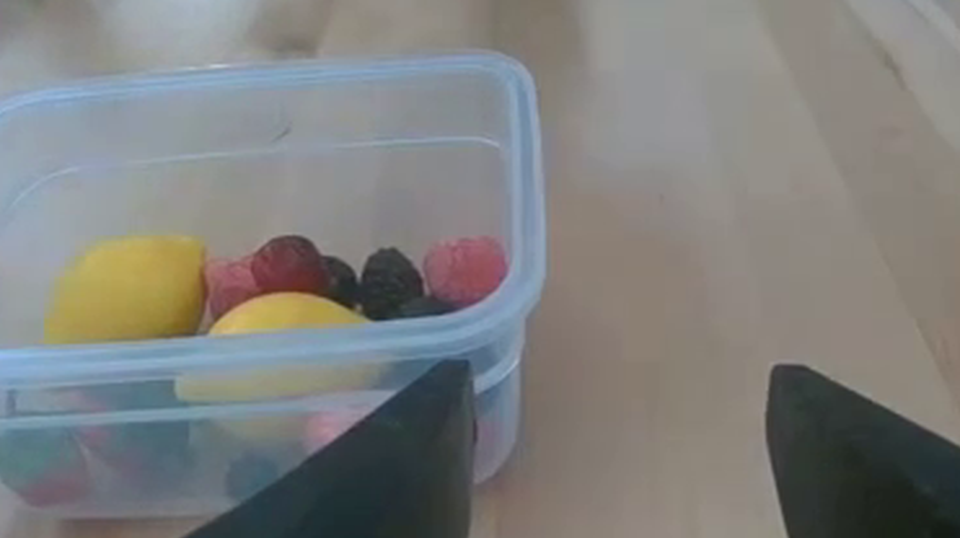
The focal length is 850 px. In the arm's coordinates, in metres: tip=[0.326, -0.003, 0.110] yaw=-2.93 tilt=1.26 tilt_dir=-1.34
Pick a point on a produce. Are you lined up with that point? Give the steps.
Produce: at (272, 301)
Where the gripper would land, going straight down: below the image
Offset right in the image ≈ -0.089 m
Offset up in the image ≈ 0.107 m
Image right, in the arm's axes = (cos(yaw), sin(yaw)) = (cos(-2.93), sin(-2.93)) = (-0.978, -0.210)
Image up, in the arm's axes = (-sin(yaw), cos(yaw)) = (0.210, -0.978)
Move = offset right × image right + offset up × image up = -0.089 × (-0.978, -0.210) + 0.107 × (0.210, -0.978) = (0.110, -0.086) m
Goal = tip + move = (0.326, -0.003) + (0.110, -0.086) = (0.436, -0.089) m
Distance to move = √(0.110² + (-0.086)²) = 0.140 m
Lined up (within 0.02 m)? 0.140 ≥ 0.02, so no
